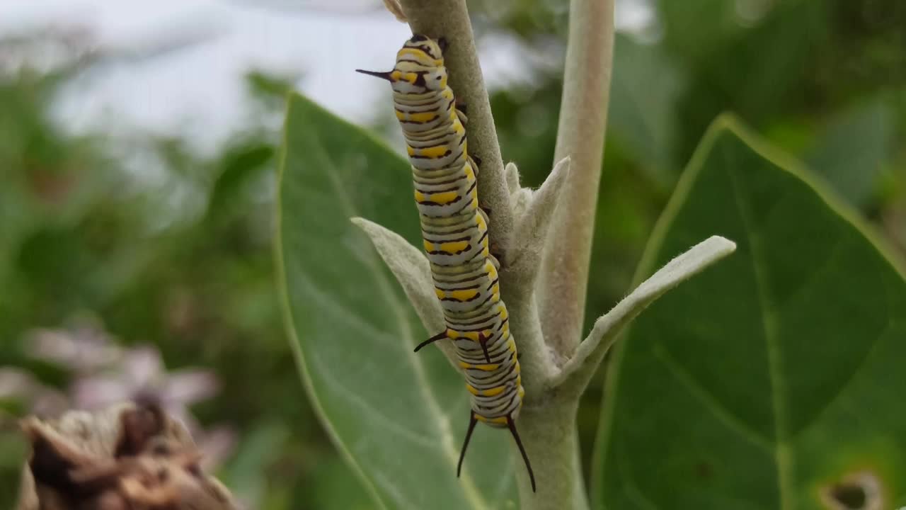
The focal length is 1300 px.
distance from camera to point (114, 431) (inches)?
4.8 in.

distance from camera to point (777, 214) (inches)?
5.3 in.

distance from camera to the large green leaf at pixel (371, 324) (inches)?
6.1 in.

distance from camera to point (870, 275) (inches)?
5.1 in.

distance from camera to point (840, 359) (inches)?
5.2 in.

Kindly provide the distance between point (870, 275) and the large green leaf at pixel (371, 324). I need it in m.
0.057 m.

